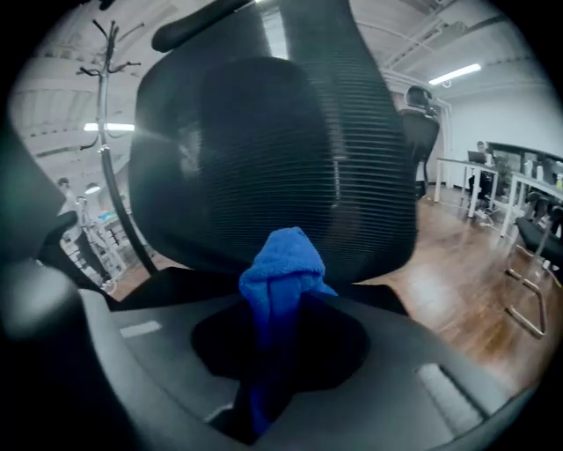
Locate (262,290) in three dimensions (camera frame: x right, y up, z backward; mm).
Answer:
(-13, -42, -79)

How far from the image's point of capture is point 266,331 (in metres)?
0.077

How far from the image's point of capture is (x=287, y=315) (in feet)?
0.260

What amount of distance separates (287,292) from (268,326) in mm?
28

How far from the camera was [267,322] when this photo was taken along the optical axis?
0.077m

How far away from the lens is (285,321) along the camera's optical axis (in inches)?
3.11

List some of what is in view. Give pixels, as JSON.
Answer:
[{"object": "backrest", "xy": [272, 150]}, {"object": "cloth", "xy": [280, 273]}]

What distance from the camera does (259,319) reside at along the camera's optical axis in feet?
0.251

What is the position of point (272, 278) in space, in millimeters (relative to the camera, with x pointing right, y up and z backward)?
(-7, -35, -82)

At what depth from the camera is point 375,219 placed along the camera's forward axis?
140mm

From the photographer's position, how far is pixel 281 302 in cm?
8.0

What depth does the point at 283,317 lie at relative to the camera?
0.079 m
